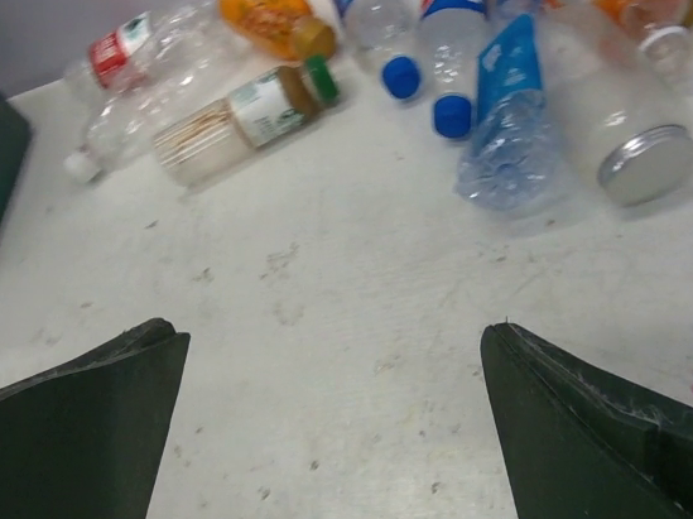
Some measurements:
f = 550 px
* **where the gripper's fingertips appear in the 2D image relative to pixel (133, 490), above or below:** Above
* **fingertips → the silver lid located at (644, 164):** 251 mm
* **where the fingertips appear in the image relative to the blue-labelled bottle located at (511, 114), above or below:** Below
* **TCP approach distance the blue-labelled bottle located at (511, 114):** 207 mm
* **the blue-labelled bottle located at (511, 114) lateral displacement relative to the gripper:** Right by 109 mm
